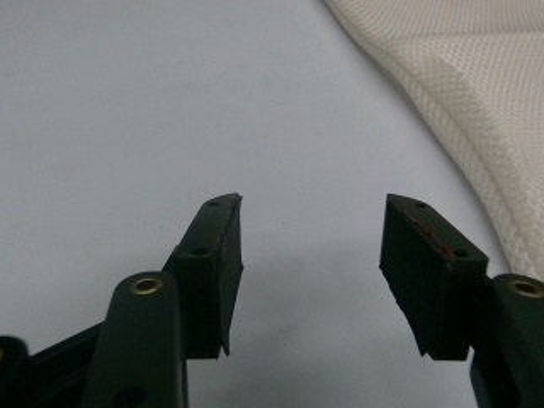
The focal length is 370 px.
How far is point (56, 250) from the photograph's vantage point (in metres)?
0.137

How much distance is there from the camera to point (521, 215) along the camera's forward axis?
0.514 ft

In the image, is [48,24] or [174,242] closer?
[174,242]

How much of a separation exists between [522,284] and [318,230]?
88 mm

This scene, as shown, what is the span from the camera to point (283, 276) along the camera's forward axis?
5.40 inches

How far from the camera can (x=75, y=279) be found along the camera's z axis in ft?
0.429

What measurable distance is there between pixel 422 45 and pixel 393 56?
0.058 feet

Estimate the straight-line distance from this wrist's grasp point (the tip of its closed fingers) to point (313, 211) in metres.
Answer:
0.045

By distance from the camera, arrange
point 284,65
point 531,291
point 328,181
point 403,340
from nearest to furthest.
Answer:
point 531,291 < point 403,340 < point 328,181 < point 284,65

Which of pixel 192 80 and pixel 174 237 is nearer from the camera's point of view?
pixel 174 237

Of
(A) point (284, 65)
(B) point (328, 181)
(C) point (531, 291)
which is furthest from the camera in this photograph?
(A) point (284, 65)

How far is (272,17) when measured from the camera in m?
0.262

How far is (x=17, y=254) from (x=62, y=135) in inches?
2.54

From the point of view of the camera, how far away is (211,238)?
0.259 ft

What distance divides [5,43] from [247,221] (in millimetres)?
194

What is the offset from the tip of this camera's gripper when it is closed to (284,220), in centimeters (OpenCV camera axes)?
(-0.6, 0.0, 4.0)

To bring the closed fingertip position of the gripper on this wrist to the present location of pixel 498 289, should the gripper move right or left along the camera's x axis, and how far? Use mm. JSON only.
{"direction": "right", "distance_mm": 30}

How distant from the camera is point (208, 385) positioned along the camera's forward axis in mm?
113

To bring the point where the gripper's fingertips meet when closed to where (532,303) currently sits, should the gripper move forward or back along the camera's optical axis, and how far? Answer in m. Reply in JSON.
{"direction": "back", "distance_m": 0.050}

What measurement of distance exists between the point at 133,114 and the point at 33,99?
2.10 inches

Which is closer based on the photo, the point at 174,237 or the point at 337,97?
the point at 174,237

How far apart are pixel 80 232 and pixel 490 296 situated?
13.7 cm

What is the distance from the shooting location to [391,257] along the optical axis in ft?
0.315

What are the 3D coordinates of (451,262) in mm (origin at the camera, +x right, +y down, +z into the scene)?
(35, 11, 71)

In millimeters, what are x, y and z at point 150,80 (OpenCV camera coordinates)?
(-68, -69, 205)

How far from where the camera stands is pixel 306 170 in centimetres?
17.1

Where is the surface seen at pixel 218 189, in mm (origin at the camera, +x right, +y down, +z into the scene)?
(-23, -6, 160)
